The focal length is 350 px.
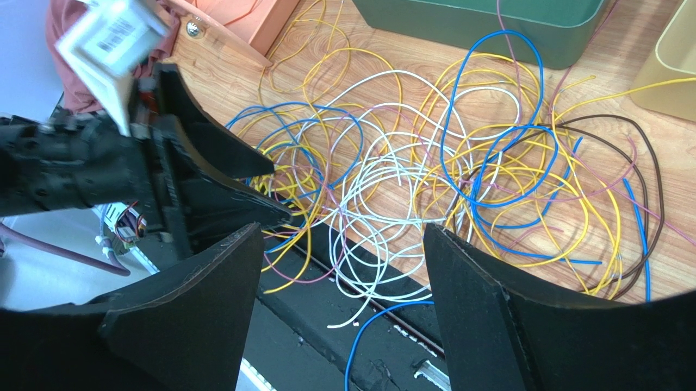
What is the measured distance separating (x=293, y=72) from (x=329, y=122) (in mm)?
84

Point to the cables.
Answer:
[424,179]

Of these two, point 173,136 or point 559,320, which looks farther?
point 173,136

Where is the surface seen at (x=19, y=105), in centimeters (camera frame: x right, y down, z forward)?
(-53.9, -14.9, 57.9)

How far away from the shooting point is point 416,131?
317mm

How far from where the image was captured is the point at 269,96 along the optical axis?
1.326 feet

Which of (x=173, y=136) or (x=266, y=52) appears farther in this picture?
(x=266, y=52)

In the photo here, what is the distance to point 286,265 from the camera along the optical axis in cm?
34.7

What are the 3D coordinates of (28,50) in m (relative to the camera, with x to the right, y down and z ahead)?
(-0.499, -0.228, 0.551)

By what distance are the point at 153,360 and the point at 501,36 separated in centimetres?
30.0

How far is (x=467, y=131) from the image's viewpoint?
11.76 inches

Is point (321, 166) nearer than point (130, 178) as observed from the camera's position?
No

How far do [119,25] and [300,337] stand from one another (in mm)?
272

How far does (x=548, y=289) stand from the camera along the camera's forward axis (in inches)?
3.11

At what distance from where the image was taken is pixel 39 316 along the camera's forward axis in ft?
0.141

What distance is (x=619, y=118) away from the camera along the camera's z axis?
0.822 feet

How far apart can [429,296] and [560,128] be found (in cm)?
16.6

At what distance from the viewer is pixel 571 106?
10.54 inches
